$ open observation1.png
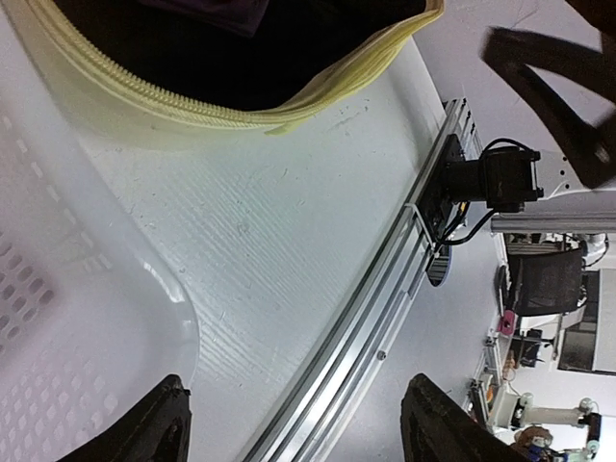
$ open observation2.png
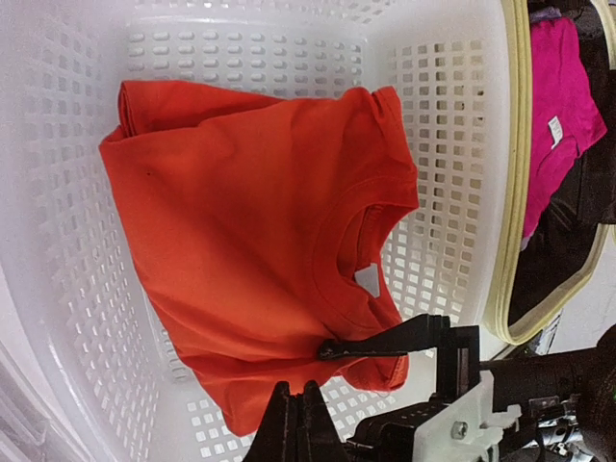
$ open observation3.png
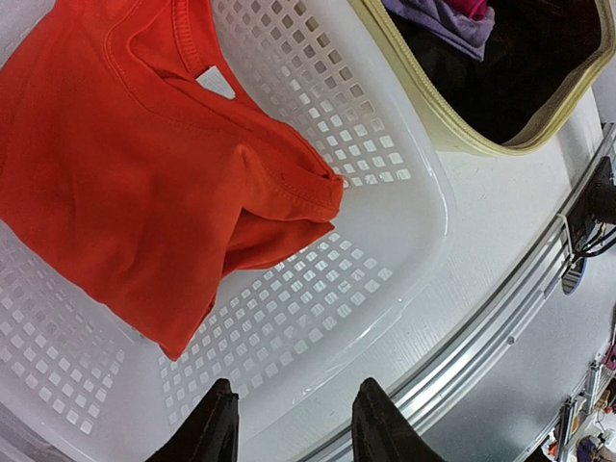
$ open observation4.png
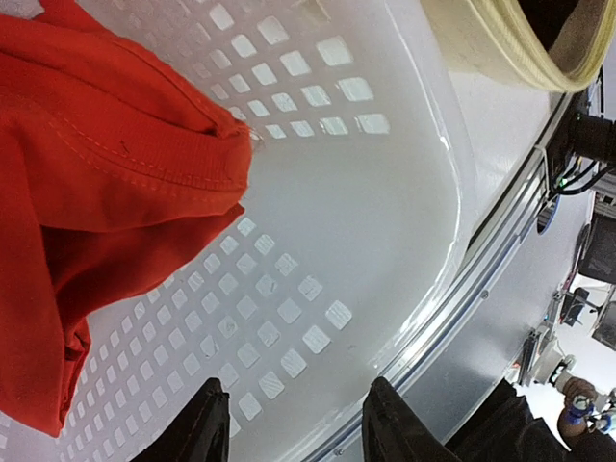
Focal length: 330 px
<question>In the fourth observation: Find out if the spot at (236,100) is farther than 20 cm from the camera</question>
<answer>nope</answer>
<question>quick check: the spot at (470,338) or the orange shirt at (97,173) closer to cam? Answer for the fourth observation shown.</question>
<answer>the orange shirt at (97,173)</answer>
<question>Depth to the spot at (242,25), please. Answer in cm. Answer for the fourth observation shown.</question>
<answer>It's about 7.1 cm away.</answer>
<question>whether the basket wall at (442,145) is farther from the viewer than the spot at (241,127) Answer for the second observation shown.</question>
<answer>yep</answer>
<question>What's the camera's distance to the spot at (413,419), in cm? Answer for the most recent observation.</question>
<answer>Looks like 6.8 cm.</answer>
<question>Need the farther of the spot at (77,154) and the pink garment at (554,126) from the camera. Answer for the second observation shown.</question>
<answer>The pink garment at (554,126) is the more distant one.</answer>
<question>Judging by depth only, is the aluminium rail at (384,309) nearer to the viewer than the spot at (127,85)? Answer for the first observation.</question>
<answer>nope</answer>
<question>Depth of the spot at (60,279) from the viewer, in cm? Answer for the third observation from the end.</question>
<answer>Somewhere near 10.5 cm.</answer>
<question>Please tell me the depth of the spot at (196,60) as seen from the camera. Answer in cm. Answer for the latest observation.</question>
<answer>About 9.3 cm.</answer>
